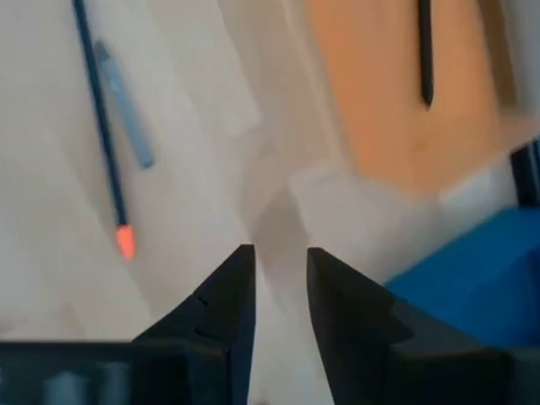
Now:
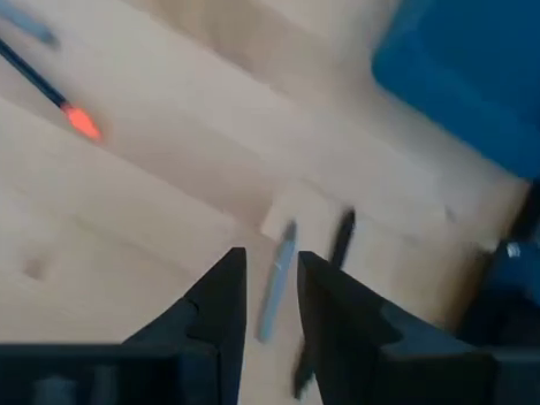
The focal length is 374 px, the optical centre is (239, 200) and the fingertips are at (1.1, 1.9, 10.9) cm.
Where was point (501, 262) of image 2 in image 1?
out of view
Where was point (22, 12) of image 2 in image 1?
[146, 140]
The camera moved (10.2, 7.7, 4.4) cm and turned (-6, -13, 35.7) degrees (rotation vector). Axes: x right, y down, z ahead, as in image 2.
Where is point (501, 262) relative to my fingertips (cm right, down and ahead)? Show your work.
In image 1: out of view, so can't triangulate
Depth: about 28.4 cm
Right of the camera: about 20.2 cm
Down from the camera: about 4.8 cm
Offset = (right, down, depth) - fingertips = (20.2, 4.8, 28.4) - (1.1, 1.9, 10.9) = (19.1, 2.9, 17.5) cm
Between the fingers? no
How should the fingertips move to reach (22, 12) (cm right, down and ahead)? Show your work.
In image 1: (146, 140)
Lens distortion: small
With the camera's turn undone = (146, 140) rotated by (6, 13, -35.7) degrees = (198, 144)
Parallax in x = 198 - 22 = 176 px
Pixels from centre = 198 - 239 = -41 px
Depth = (focal length * move right - pixels from centre * move ahead) / parallax = (374 * 10.2 - (-41) * 4.4) / 176 = (3814.8 - (-180.4)) / 176 = 3995.2 / 176 = 22.7 cm
Right of the camera: about -13.4 cm
Down from the camera: about -11.6 cm
Offset = (right, down, depth) - fingertips = (-13.4, -11.6, 22.7) - (1.1, 1.9, 10.9) = (-14.5, -13.5, 11.8) cm
Between the fingers? no
